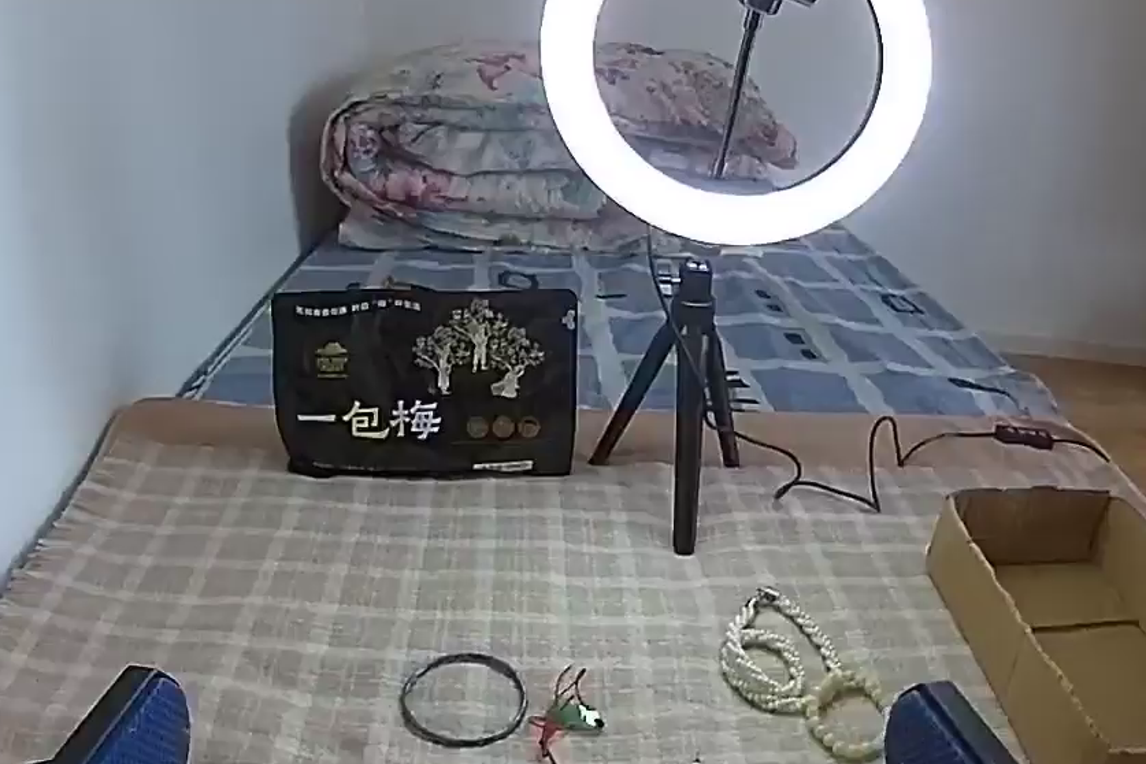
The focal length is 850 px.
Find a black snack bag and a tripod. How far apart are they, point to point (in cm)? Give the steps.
Black snack bag: pixel (423, 384), depth ≈ 64.1 cm
Tripod: pixel (689, 327), depth ≈ 59.2 cm
Difference across the image ≈ 19.8 cm
Depth difference = 64.1 - 59.2 = 4.9 cm
Total distance = √(difference across the image² + depth difference²) = √(19.8² + 4.9²) = 20.4 cm
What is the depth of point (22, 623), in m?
0.467
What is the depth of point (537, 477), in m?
0.670
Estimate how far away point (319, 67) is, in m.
1.319
